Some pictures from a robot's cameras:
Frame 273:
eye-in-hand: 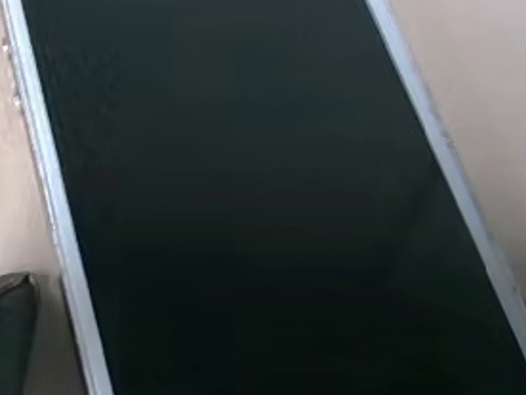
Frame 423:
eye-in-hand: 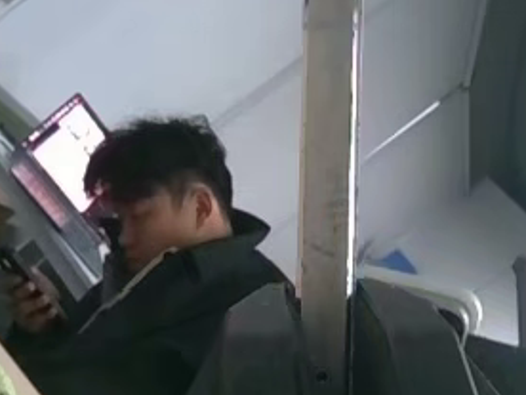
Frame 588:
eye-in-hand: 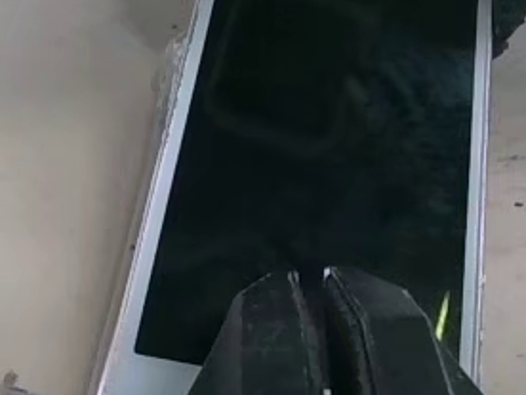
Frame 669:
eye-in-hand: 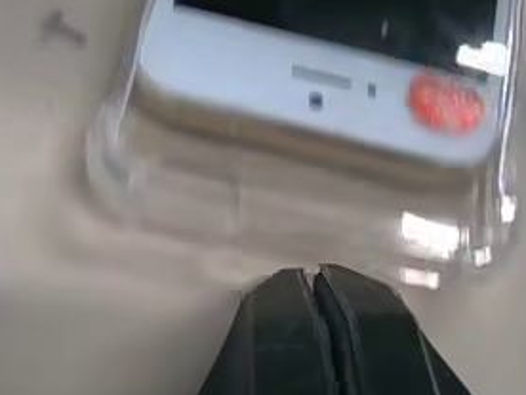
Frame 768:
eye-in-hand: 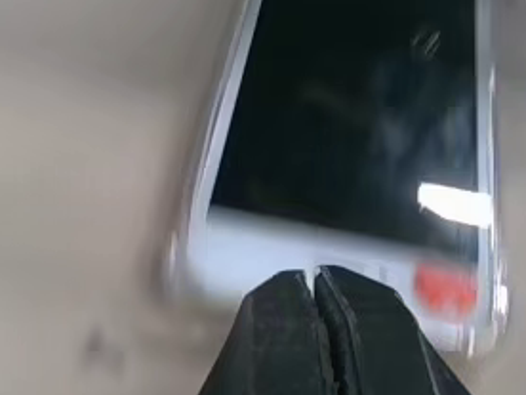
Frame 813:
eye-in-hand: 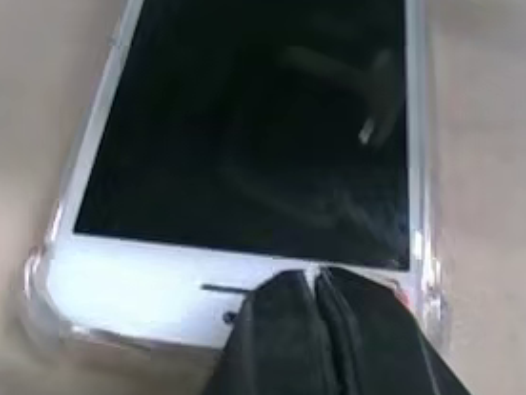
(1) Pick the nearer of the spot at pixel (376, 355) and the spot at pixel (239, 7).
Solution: spot at pixel (376, 355)
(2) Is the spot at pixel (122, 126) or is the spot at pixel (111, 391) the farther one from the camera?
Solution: spot at pixel (122, 126)
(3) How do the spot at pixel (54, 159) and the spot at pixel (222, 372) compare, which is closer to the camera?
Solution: spot at pixel (222, 372)
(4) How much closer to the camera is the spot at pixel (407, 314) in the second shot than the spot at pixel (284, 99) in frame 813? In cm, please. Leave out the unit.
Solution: 4.0
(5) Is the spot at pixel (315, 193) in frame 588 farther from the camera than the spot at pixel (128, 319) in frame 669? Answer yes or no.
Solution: yes
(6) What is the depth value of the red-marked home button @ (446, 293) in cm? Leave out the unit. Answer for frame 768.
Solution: 12.7
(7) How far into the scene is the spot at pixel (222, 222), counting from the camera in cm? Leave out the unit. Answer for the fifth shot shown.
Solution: 13.1
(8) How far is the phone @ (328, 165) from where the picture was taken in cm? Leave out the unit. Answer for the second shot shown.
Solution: 9.2
